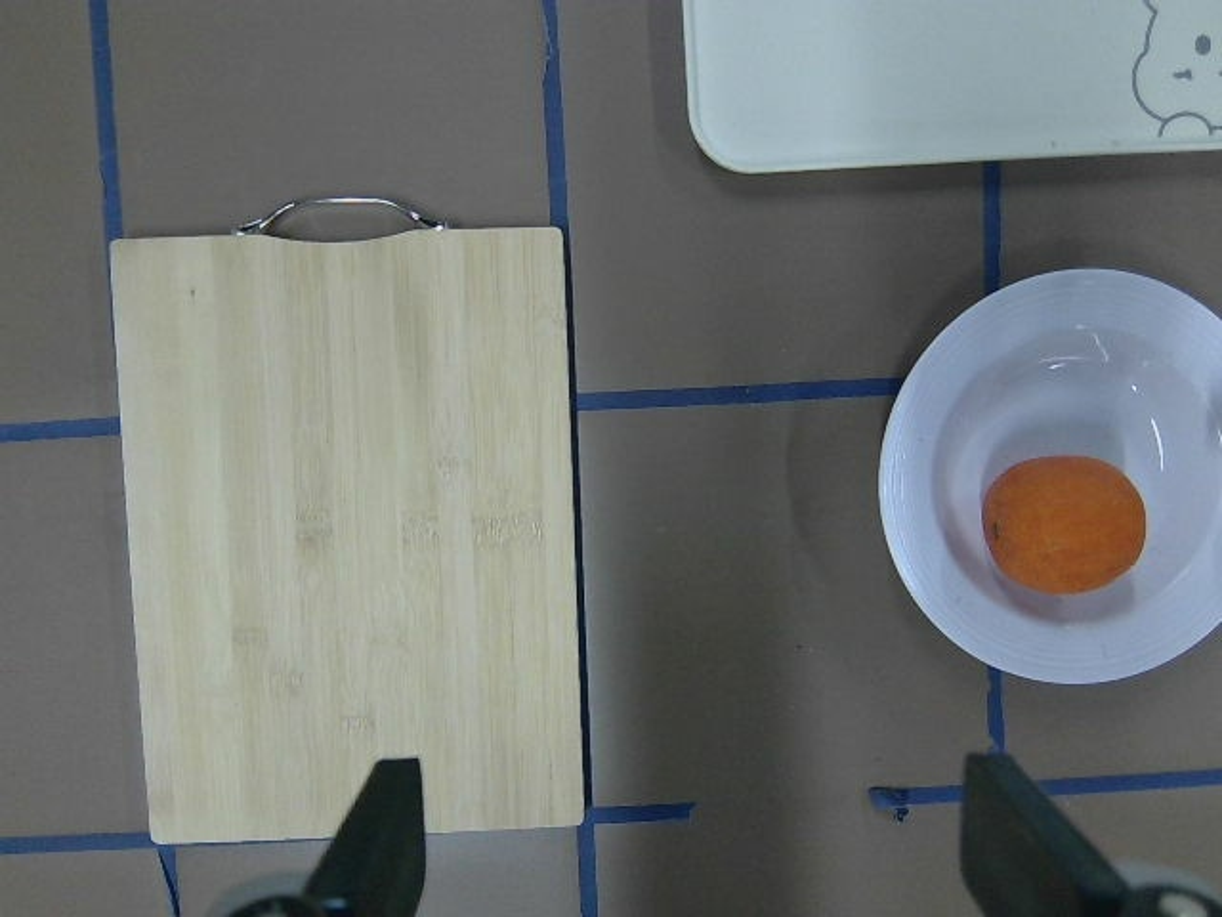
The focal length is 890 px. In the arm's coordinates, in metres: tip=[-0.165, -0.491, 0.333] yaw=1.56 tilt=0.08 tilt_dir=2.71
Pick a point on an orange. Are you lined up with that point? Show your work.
Orange: at (1062, 516)
Going straight down, the gripper lands at: (622, 542)
Error right in the image: about 0.219 m
Error up in the image: about 0.015 m
Image right, in the arm's axes = (cos(yaw), sin(yaw)) = (cos(1.56), sin(1.56)) = (0.011, 1.000)
Image up, in the arm's axes = (-sin(yaw), cos(yaw)) = (-1.000, 0.011)
Move = error right * image right + error up * image up = 0.219 * (0.011, 1.000) + 0.015 * (-1.000, 0.011) = (-0.013, 0.219) m
Goal = tip + move = (-0.165, -0.491) + (-0.013, 0.219) = (-0.178, -0.272) m
Length of the move = sqrt((-0.013)^2 + 0.219^2) = 0.219 m
Lined up (within 0.02 m)? 0.219 >= 0.02, so no
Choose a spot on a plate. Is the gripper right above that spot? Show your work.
Plate: at (1096, 363)
Going straight down, the gripper lands at: (622, 542)
Error right in the image: about 0.263 m
Error up in the image: about 0.094 m
Image right, in the arm's axes = (cos(yaw), sin(yaw)) = (cos(1.56), sin(1.56)) = (0.011, 1.000)
Image up, in the arm's axes = (-sin(yaw), cos(yaw)) = (-1.000, 0.011)
Move = error right * image right + error up * image up = 0.263 * (0.011, 1.000) + 0.094 * (-1.000, 0.011) = (-0.091, 0.264) m
Goal = tip + move = (-0.165, -0.491) + (-0.091, 0.264) = (-0.256, -0.227) m
Length of the move = sqrt((-0.091)^2 + 0.264^2) = 0.279 m
Lined up (within 0.02 m)? 0.279 >= 0.02, so no
